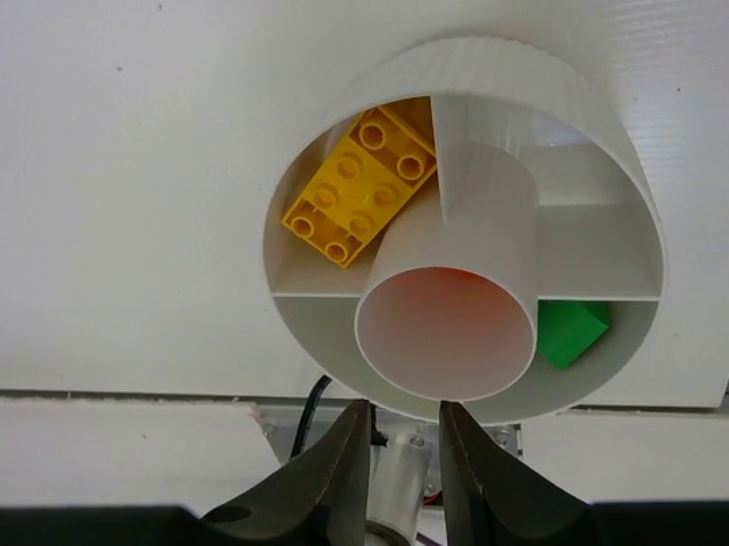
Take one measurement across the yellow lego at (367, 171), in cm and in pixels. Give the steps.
True size ≈ 3.1 cm
Endpoints: (336, 144), (403, 204)
Apparent size = sqrt((403 - 336)^2 + (204 - 144)^2) = 90 px
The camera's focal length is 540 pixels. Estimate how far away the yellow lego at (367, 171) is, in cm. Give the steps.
Distance from the camera = focal length * true size / apparent size = 540 * 3.1 / 90 = 18.6 cm
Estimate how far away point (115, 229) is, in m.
0.329
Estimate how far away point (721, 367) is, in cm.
31.8
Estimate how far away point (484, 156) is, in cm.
21.8
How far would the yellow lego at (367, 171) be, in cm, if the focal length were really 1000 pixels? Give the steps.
Distance from the camera = focal length * true size / apparent size = 1000 * 3.1 / 90 = 34.4 cm
